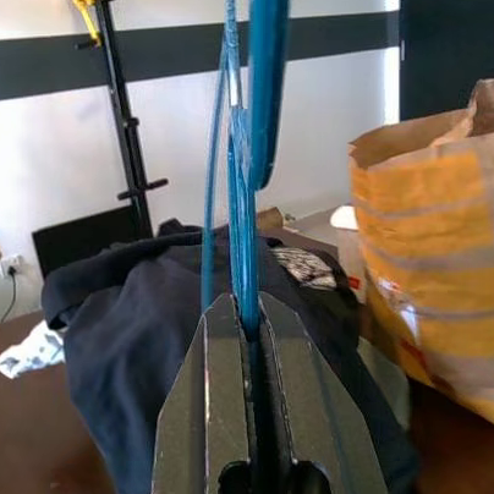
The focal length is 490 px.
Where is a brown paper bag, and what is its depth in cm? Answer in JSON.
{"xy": [477, 212], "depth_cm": 33.4}
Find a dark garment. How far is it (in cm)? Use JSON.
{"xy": [126, 301], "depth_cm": 38.3}
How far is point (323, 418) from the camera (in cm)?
7.1
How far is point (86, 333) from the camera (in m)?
0.35
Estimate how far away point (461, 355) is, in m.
0.37
